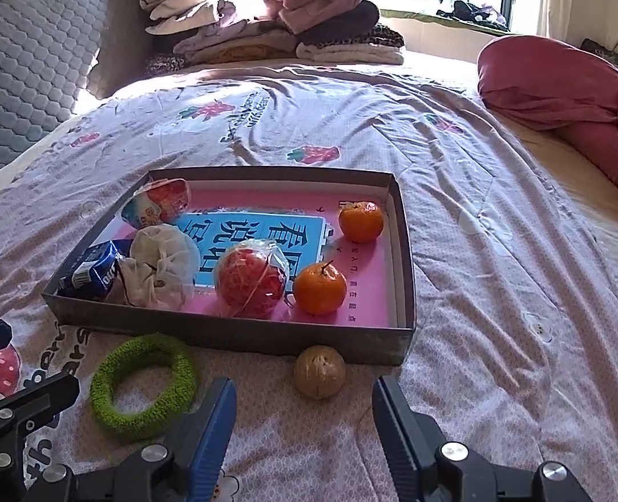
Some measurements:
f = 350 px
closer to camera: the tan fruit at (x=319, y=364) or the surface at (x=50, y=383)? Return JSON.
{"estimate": "surface at (x=50, y=383)"}

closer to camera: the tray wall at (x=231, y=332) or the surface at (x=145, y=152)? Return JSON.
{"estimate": "tray wall at (x=231, y=332)"}

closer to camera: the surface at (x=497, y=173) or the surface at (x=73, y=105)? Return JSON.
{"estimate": "surface at (x=497, y=173)"}

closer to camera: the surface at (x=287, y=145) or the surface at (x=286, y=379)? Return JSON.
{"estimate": "surface at (x=286, y=379)"}

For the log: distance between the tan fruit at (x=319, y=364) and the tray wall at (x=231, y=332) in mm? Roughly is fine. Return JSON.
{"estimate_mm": 63}

